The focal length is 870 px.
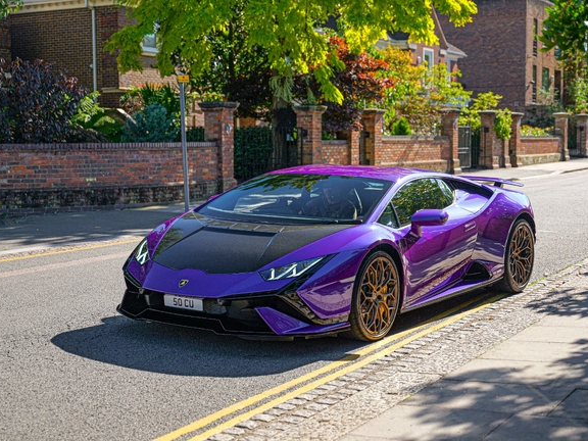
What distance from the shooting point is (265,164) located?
25204 millimetres

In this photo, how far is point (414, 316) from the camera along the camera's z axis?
7.86m

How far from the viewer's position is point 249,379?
18.9ft

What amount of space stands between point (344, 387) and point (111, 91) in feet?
82.7

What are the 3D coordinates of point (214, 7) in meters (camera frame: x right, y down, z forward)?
(-1.89, -5.10, 20.91)

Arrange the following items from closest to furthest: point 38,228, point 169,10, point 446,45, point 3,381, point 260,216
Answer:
1. point 3,381
2. point 260,216
3. point 38,228
4. point 169,10
5. point 446,45

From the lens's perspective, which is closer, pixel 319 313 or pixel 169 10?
pixel 319 313

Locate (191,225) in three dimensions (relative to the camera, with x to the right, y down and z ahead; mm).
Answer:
(-848, 38, 7216)

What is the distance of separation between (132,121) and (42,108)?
352cm

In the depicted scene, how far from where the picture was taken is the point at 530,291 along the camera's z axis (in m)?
9.00

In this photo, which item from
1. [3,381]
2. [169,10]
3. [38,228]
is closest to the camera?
[3,381]

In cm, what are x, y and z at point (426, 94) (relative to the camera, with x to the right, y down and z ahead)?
(588, -561, 3884)

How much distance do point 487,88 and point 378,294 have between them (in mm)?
61123

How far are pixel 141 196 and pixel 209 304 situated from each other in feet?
44.9

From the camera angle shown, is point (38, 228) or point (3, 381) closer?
point (3, 381)

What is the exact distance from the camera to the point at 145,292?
21.2 feet

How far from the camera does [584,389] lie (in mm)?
5103

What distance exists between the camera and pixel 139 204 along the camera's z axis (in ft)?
63.6

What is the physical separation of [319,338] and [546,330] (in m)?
1.80

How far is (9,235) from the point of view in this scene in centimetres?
1404

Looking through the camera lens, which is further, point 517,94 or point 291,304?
point 517,94

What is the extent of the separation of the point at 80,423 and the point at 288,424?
1.15 metres

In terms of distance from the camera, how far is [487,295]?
8.90 m
